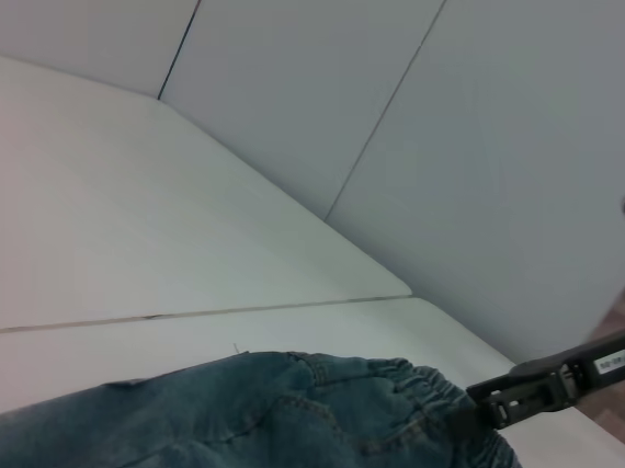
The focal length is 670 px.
**Question:** Which is further into the scene, the surface at (193, 196) or the surface at (372, 146)?
[1] the surface at (372, 146)
[2] the surface at (193, 196)
**Answer:** 1

**Question:** Which is the closer of the two, the surface at (63, 175) or the surface at (506, 299)?
[1] the surface at (506, 299)
[2] the surface at (63, 175)
**Answer:** 2

**Question:** depth check: the surface at (455, 215) vs the surface at (412, 333), which is farther
[1] the surface at (455, 215)
[2] the surface at (412, 333)
**Answer:** 1

**Question:** What's the depth of the surface at (394, 41) in this frame?
[1] 0.870 meters
[2] 1.889 meters
**Answer:** 1

**Question:** What is the distance between the surface at (455, 215) and the surface at (63, 175), measured point to point?
[1] 4.222 meters
[2] 0.472 meters
[3] 0.980 meters
[4] 2.034 meters
**Answer:** 2

